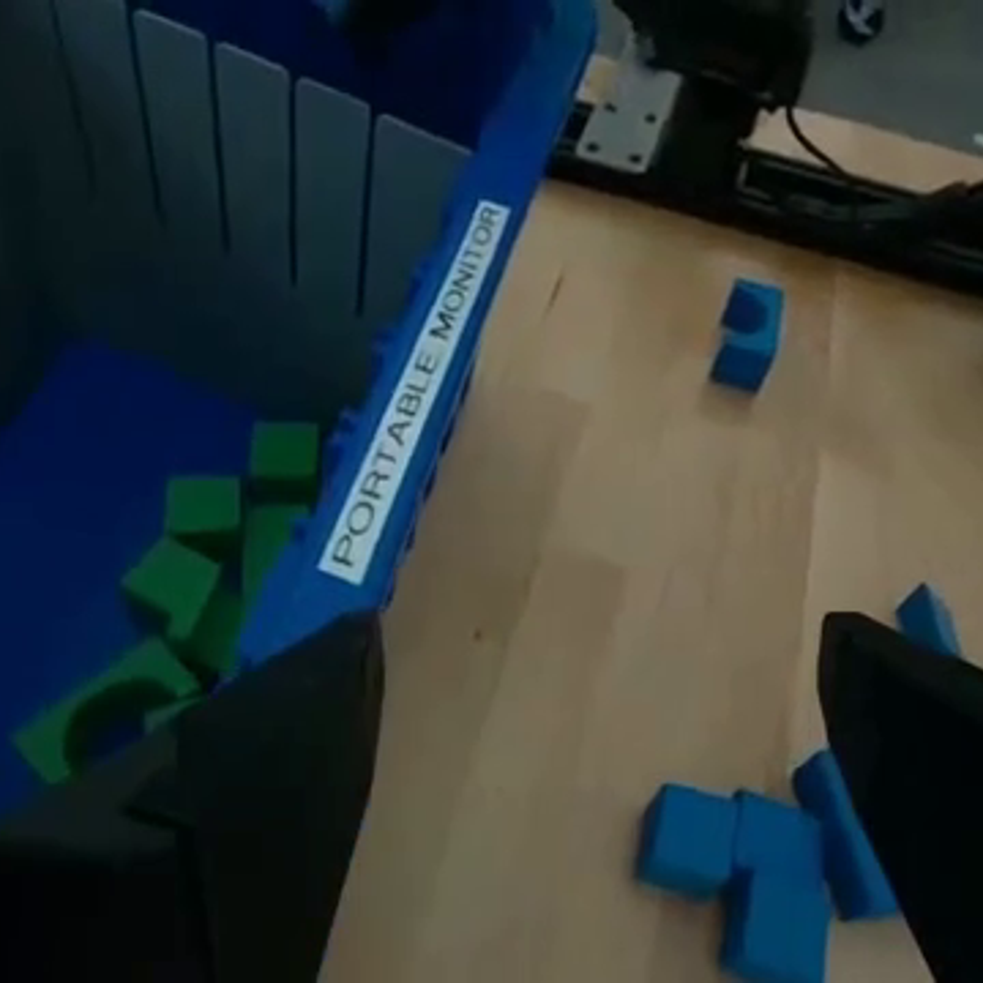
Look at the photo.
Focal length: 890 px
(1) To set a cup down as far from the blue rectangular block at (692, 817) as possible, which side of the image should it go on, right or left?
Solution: left
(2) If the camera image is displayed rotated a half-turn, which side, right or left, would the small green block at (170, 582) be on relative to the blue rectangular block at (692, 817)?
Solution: right
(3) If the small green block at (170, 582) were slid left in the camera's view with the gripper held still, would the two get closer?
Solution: no
